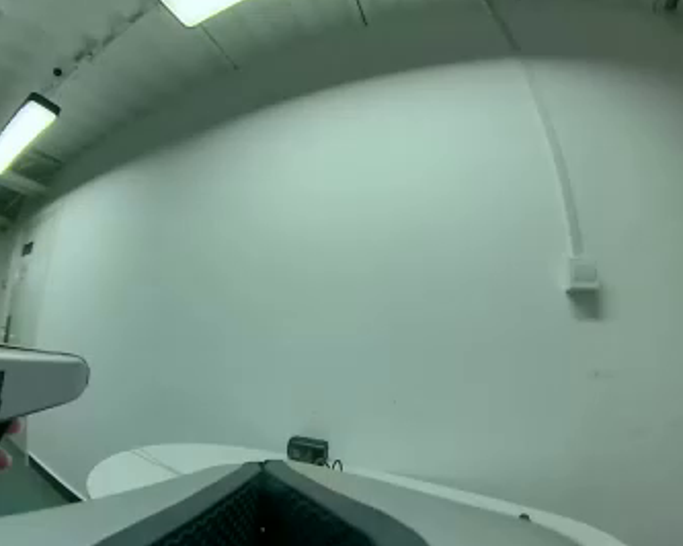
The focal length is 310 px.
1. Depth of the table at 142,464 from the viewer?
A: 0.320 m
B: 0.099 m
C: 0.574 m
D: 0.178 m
C
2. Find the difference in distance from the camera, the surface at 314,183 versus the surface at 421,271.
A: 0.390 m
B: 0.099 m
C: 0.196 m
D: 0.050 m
C
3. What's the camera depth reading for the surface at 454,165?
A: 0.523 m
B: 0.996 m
B
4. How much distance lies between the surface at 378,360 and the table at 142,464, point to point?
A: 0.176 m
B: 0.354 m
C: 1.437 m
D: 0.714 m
D
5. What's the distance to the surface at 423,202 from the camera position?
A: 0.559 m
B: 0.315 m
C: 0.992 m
C
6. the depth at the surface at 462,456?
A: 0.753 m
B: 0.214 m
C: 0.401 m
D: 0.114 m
A
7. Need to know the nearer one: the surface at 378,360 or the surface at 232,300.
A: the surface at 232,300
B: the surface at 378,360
B
